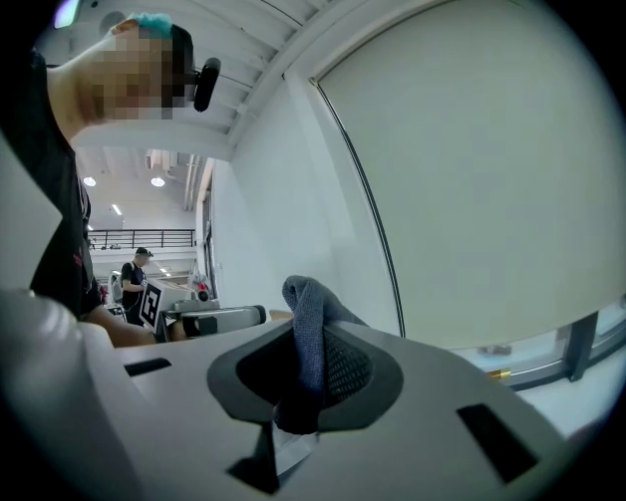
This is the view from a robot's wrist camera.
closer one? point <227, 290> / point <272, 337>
point <272, 337>
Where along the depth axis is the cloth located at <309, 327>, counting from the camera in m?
0.090
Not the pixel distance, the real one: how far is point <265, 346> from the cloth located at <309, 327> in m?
0.031
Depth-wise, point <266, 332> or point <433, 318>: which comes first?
point <266, 332>
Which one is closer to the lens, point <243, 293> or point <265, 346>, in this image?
point <265, 346>
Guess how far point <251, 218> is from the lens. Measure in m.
1.132
